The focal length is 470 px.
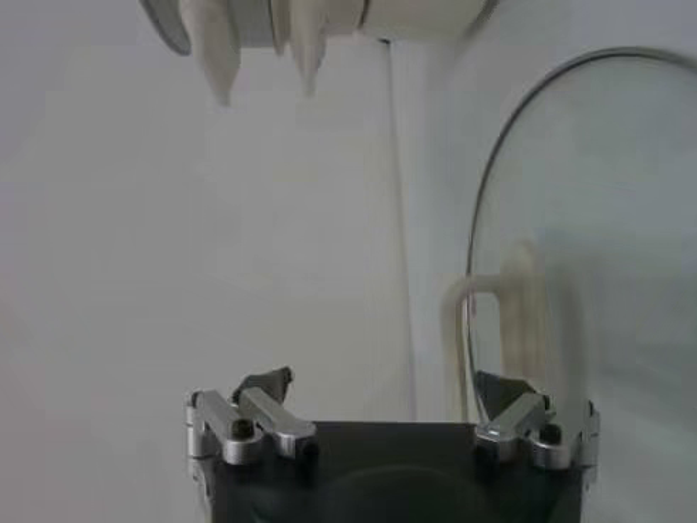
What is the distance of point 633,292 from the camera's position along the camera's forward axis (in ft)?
0.640

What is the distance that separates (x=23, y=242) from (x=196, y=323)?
22.7 cm

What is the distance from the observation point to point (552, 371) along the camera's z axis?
0.899 ft

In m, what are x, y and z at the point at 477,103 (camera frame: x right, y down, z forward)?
(0.096, -0.117, 0.343)

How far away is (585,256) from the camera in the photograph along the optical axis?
226 mm

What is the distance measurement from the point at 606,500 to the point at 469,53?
0.306 m

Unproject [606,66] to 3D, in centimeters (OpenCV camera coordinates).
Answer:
(11.4, -8.6, 20.0)

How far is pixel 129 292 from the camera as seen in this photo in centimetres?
58.0

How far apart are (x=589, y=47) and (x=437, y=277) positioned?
285 mm

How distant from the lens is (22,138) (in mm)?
577

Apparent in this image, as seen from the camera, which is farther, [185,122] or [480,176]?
[185,122]

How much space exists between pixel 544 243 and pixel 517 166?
5.5 cm

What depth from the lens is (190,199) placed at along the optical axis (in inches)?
23.27

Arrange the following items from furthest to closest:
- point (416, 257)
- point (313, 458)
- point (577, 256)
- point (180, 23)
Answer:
1. point (416, 257)
2. point (180, 23)
3. point (577, 256)
4. point (313, 458)

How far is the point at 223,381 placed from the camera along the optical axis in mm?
582

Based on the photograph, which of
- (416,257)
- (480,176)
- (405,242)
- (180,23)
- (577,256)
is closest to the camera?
(577,256)

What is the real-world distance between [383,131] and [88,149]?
37.0 centimetres

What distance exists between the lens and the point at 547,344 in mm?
277

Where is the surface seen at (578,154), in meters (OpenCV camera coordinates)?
(0.113, -0.052, 0.224)

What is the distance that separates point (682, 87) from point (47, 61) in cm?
67.0

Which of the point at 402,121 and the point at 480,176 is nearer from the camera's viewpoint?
the point at 480,176

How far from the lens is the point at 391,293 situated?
1.975 ft
